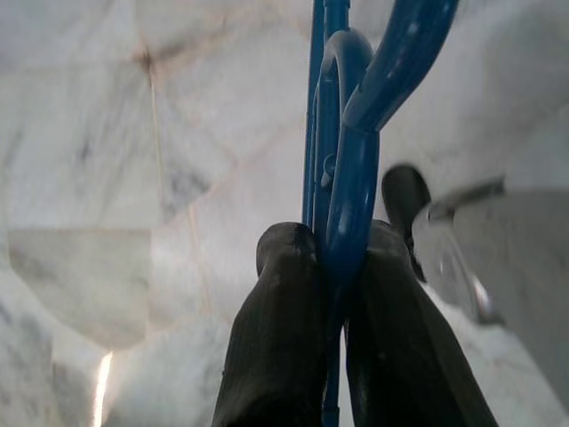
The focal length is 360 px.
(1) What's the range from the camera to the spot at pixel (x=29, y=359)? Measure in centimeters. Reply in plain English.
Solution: Maybe 81.2 centimeters.
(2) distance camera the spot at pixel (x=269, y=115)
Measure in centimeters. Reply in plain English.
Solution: Looks like 61.2 centimeters.
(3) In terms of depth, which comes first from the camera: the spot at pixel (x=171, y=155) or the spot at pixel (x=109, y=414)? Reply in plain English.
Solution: The spot at pixel (x=171, y=155) is the nearer one.
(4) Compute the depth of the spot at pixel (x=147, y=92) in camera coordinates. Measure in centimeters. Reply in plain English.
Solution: Close to 65.2 centimeters.
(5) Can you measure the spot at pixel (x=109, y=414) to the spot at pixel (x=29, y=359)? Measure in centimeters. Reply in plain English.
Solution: Close to 22.4 centimeters.
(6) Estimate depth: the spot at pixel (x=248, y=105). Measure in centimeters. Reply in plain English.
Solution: Close to 61.7 centimeters.
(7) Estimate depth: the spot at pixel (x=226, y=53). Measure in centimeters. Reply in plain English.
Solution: Roughly 61.1 centimeters from the viewpoint.
